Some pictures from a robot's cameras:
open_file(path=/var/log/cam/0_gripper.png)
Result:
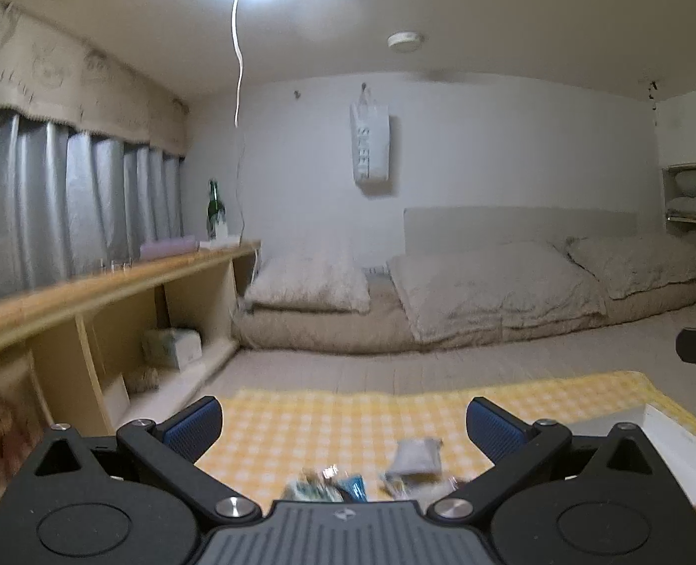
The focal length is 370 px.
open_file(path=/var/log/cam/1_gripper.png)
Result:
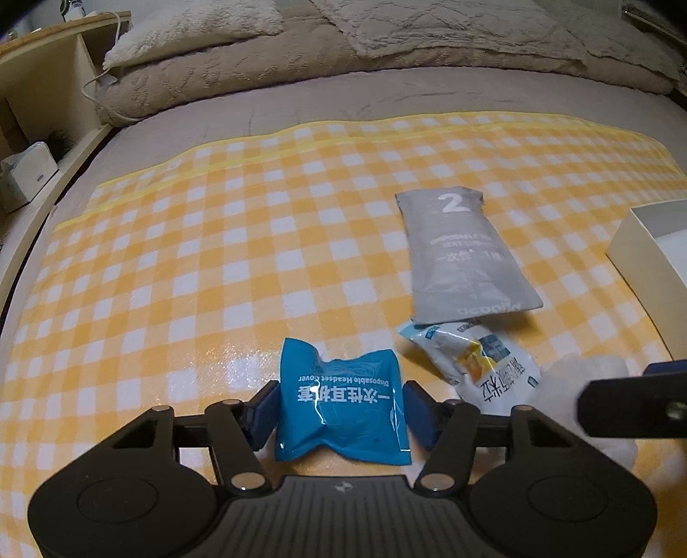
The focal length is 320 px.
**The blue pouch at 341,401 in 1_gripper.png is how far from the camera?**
About 13.8 centimeters.

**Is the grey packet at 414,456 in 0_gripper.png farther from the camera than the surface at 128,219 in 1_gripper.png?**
Yes.

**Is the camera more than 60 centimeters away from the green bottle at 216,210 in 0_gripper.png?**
Yes.

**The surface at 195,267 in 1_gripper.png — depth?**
About 22.1 centimeters.

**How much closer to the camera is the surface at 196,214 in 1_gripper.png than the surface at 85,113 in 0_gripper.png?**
48.3 centimeters.

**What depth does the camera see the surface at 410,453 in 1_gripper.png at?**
About 13.6 centimeters.

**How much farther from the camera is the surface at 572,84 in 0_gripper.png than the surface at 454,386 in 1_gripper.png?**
110.2 centimeters.

